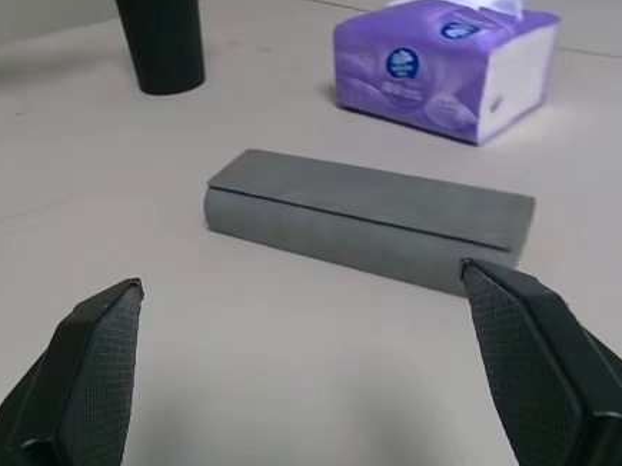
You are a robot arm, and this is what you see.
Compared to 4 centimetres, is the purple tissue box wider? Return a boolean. True
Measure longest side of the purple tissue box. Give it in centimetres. 14.7 centimetres.
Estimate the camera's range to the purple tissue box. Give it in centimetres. 34.0 centimetres.
